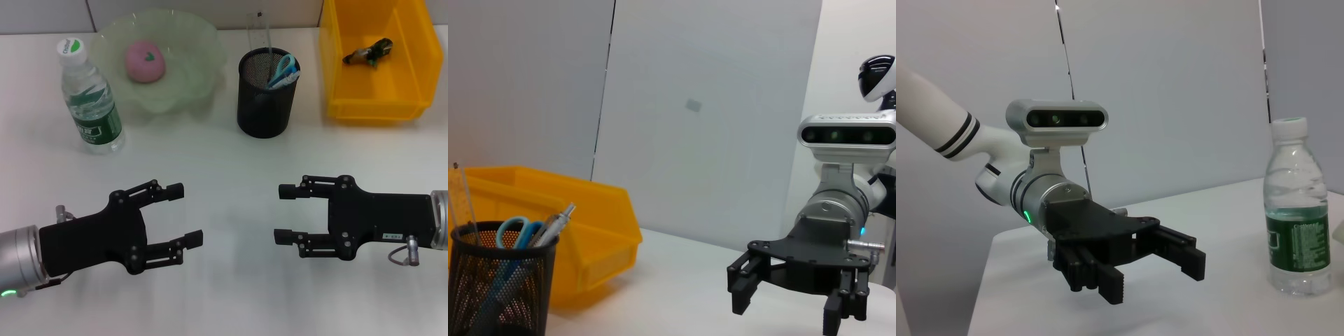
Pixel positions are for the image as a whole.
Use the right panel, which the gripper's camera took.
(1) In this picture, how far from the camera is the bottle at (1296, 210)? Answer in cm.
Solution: Depth: 41.1 cm.
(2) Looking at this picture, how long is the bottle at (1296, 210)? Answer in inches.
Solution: I'd guess 6.9 in.
